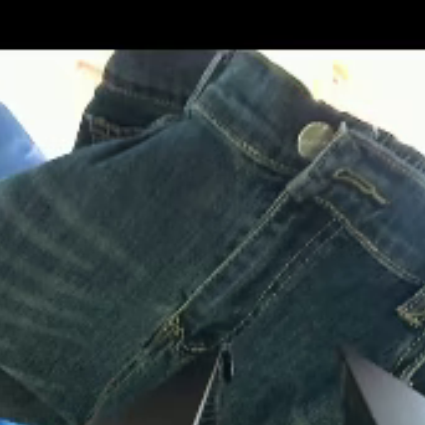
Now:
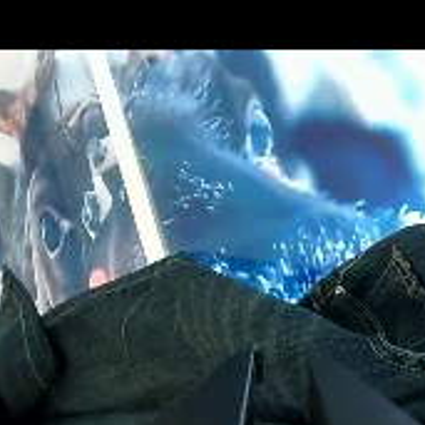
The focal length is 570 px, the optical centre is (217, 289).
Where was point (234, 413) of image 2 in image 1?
on the gripper
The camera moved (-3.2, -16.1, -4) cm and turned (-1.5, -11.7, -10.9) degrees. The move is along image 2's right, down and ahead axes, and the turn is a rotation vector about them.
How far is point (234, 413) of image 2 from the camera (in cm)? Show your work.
In image 1: it moves with the camera, so can't triangulate
Estimated depth ≈ 12.1 cm
